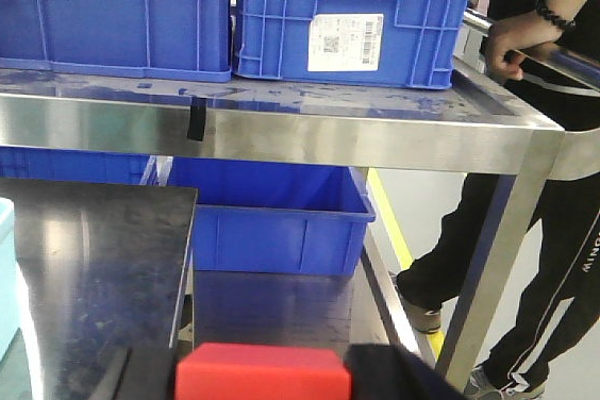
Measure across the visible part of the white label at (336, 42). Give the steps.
Physical size: about 9.9 cm
Endpoints: (309, 42), (381, 42)
Apparent size = 381 - 309 = 72 px
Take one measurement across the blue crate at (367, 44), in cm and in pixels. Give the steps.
Physical size: about 30.4 cm
Endpoints: (234, 44), (454, 44)
Apparent size = 454 - 234 = 220 px
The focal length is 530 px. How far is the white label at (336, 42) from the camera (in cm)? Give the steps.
Distance = focal length * physical size / apparent size = 530 * 9.9 / 72 = 72.9 cm
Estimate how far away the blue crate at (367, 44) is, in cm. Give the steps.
Distance = focal length * physical size / apparent size = 530 * 30.4 / 220 = 73.2 cm
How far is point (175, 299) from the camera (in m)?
0.448
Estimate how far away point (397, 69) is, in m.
0.740
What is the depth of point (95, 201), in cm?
58.1
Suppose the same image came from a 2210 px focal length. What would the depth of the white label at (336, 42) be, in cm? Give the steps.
Distance = focal length * physical size / apparent size = 2210 * 9.9 / 72 = 303.9 cm
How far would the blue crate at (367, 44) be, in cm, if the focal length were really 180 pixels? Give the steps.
Distance = focal length * physical size / apparent size = 180 * 30.4 / 220 = 24.9 cm
